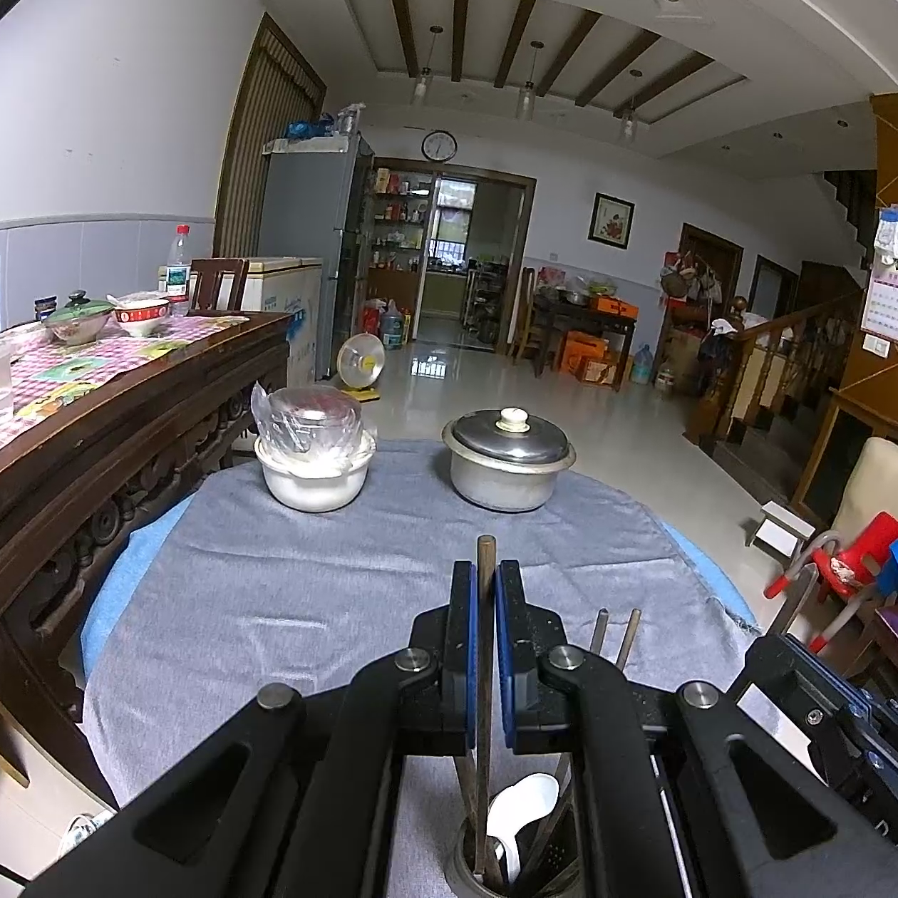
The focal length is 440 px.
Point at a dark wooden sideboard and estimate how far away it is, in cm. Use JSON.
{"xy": [152, 417], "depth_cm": 47.1}
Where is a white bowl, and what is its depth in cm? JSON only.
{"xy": [306, 494], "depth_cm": 56.8}
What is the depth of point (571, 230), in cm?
422.0
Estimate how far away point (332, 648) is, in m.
0.395
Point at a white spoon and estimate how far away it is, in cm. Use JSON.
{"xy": [532, 796], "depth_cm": 19.0}
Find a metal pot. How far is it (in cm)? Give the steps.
Position in the image: (508, 455)
Edge pixels: (450, 472), (572, 446)
Span in the image = sqrt((572 - 450)**2 + (472 - 446)**2) = 125 px
Actual span ~ 20.0 cm
Distance = focal length * actual span / span in the image = 440 * 20.0 / 125 = 70.4 cm
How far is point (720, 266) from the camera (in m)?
4.415
